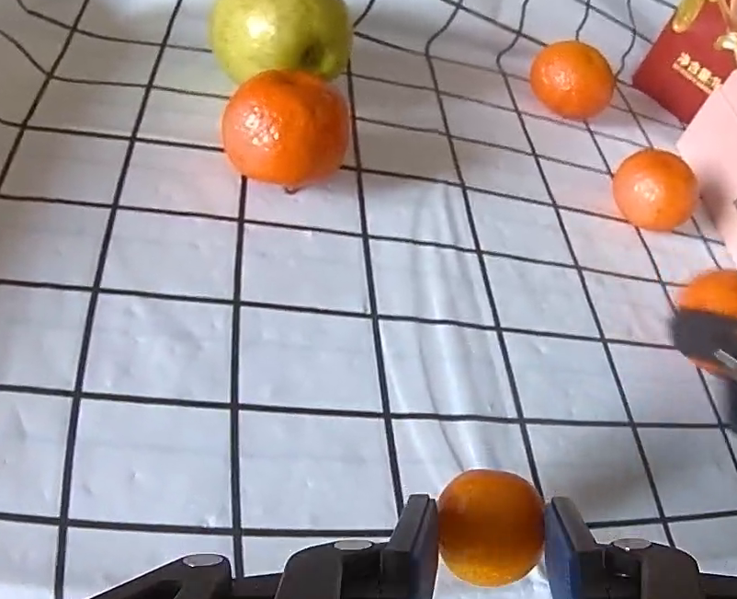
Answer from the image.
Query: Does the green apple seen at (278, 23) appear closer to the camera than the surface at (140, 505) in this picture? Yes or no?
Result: No.
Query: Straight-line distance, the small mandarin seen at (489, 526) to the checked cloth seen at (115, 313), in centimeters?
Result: Roughly 13.4cm.
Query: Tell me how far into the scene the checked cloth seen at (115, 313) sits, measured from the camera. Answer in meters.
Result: Roughly 0.207m.
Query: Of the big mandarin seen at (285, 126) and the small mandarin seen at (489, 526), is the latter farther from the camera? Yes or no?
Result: No.
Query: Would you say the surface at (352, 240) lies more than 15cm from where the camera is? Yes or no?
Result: Yes.
